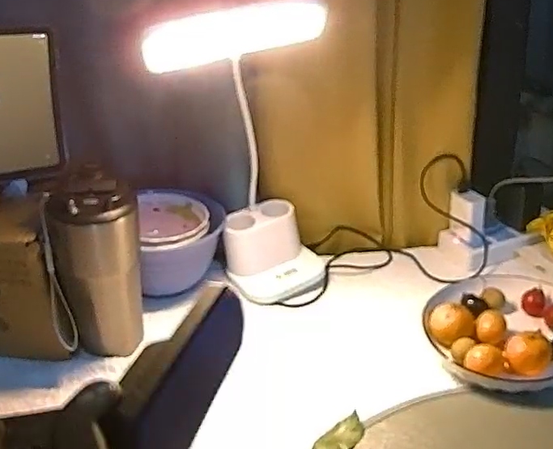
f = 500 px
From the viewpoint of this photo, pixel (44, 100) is fifty-two centimetres away.
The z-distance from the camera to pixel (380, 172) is sixty-one centimetres.
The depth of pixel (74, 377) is forty-three centimetres.
